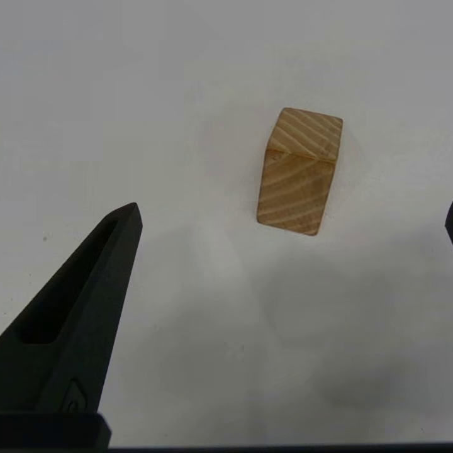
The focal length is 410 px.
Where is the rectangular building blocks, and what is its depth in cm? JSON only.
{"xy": [300, 170], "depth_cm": 14.0}
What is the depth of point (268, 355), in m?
0.156
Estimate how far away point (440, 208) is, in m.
0.157
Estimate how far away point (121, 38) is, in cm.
16.6
